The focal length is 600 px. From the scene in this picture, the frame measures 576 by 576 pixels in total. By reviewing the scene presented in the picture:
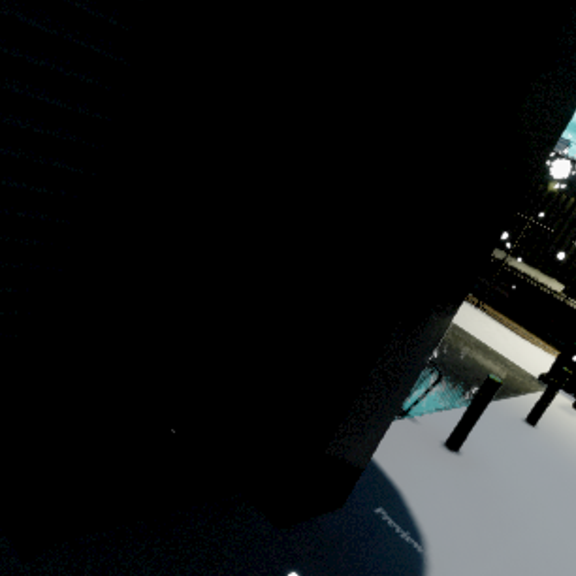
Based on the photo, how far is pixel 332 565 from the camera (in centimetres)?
483

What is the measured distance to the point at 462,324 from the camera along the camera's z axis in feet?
53.7

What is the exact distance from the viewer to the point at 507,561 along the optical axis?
6.01 m

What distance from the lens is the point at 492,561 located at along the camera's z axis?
19.3 feet

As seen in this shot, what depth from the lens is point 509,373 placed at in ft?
43.9
